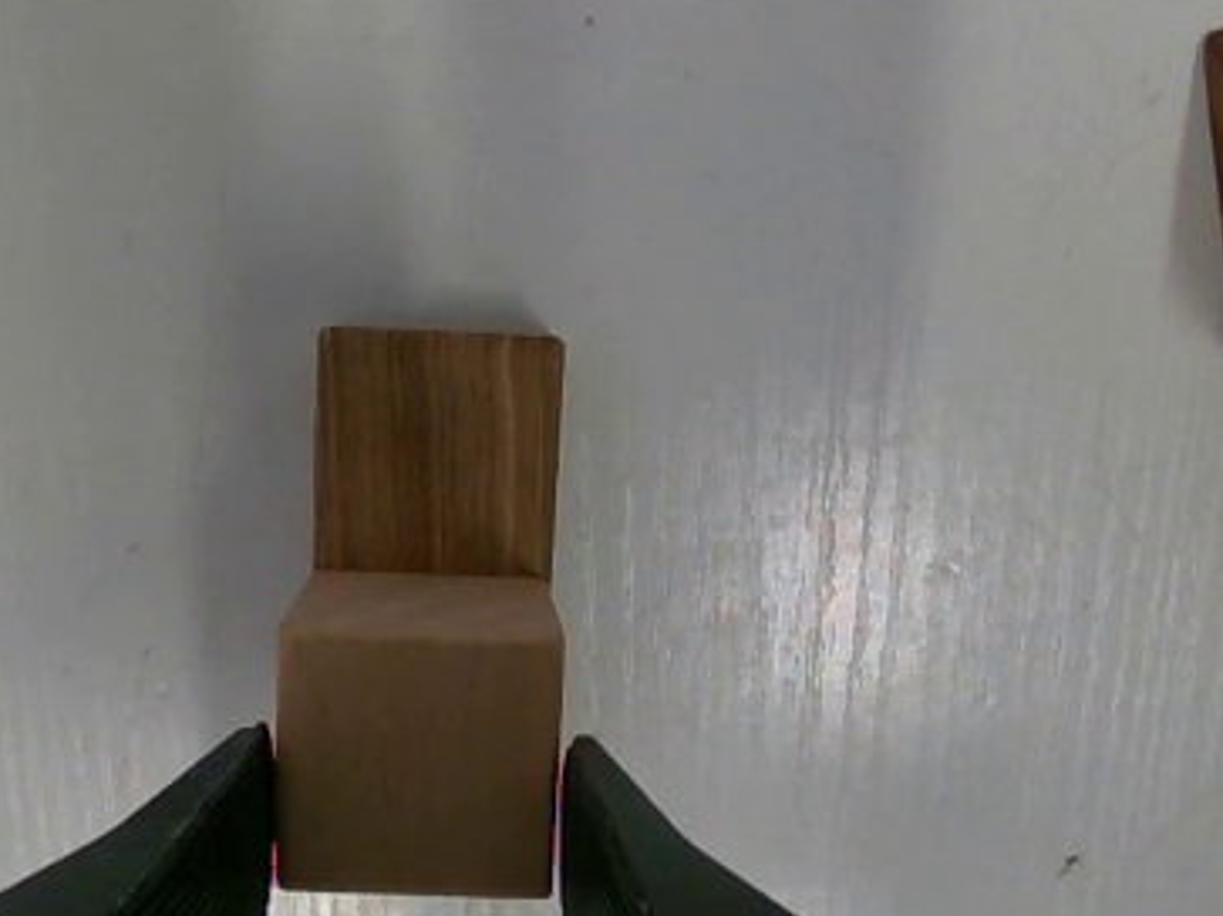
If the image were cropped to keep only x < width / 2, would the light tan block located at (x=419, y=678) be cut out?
no
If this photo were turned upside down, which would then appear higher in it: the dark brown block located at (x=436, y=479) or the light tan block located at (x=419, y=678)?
the light tan block
